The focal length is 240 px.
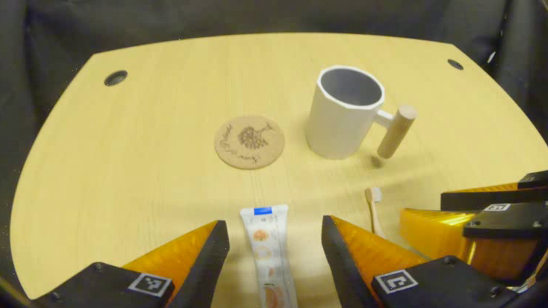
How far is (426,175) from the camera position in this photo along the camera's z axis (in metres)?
0.269

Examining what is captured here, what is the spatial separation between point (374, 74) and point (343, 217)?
1.095ft

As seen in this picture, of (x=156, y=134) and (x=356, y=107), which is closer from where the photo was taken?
(x=356, y=107)

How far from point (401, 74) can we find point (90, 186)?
1.959 feet

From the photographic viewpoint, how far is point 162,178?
26.0 centimetres

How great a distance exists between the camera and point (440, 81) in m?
0.411

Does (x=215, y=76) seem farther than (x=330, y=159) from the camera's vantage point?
Yes

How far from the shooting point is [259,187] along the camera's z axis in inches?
10.31

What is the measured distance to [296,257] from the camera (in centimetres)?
21.4

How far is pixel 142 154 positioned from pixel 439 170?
41.1 cm

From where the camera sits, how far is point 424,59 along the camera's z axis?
0.474 meters

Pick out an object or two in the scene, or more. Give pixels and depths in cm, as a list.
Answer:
- round cork coaster [249,142]: 29.2 cm
- white cup [343,115]: 21.7 cm
- pale wooden desktop [126,177]: 25.6 cm
- toothpaste tube [270,269]: 19.7 cm

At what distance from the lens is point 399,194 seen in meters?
0.255

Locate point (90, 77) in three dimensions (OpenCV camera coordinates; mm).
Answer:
(-421, -175, 384)

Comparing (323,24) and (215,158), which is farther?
(323,24)

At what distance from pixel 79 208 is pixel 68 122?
0.680 ft

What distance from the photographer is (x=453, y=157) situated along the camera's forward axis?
285mm

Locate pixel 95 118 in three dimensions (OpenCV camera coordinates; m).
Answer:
(-0.307, -0.053, 0.311)
